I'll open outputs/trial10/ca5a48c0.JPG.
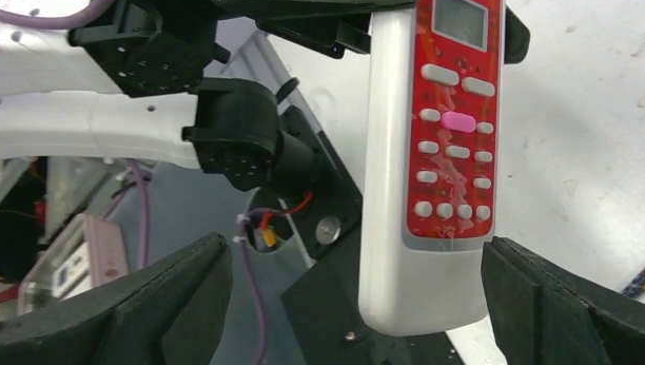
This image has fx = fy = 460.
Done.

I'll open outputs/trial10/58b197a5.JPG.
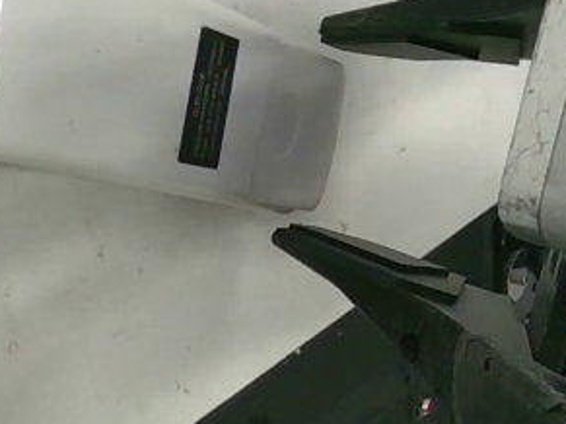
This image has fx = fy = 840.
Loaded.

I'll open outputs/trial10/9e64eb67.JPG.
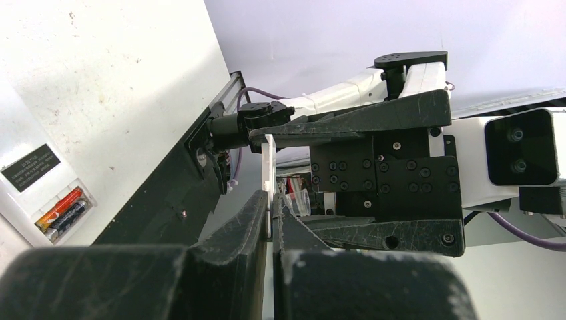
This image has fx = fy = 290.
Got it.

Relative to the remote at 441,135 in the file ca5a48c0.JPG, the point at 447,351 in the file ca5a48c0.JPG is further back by 20.4 cm.
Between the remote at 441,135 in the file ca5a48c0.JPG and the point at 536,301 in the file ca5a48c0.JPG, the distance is 6.2 cm.
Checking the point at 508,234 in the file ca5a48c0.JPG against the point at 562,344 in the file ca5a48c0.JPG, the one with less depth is the point at 562,344 in the file ca5a48c0.JPG.
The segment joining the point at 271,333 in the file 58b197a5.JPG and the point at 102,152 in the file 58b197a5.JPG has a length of 12.4 cm.
